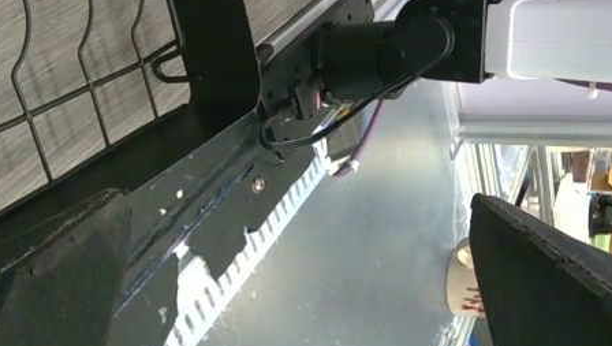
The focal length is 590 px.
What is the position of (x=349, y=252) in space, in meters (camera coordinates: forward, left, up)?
(0.557, -0.040, -0.073)

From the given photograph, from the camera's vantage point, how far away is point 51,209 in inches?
10.30

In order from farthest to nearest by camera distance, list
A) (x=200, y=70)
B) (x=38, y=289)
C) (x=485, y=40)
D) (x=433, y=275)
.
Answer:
(x=433, y=275)
(x=485, y=40)
(x=200, y=70)
(x=38, y=289)

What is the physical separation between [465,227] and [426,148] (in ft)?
0.66

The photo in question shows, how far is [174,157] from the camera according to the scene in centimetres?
27.8

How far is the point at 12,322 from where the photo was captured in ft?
0.30

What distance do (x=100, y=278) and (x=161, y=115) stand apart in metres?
0.21

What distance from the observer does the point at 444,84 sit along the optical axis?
2.491ft

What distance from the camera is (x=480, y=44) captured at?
0.40m

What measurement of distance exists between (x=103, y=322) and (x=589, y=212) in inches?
55.17

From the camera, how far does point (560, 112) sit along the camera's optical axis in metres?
0.75

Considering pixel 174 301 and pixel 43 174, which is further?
pixel 174 301

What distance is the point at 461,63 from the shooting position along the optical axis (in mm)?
406

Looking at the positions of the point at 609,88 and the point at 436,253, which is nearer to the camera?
the point at 609,88

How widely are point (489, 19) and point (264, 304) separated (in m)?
0.26

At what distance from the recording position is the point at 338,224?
53.7cm

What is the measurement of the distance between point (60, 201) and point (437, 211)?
0.57 meters

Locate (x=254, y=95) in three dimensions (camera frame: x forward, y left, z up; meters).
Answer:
(0.317, 0.027, 0.042)

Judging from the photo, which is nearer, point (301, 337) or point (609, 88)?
point (609, 88)

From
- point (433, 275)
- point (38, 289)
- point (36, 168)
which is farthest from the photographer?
point (433, 275)

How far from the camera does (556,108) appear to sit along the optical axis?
0.75 meters

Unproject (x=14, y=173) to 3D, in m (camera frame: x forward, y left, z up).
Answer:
(0.268, 0.132, 0.000)
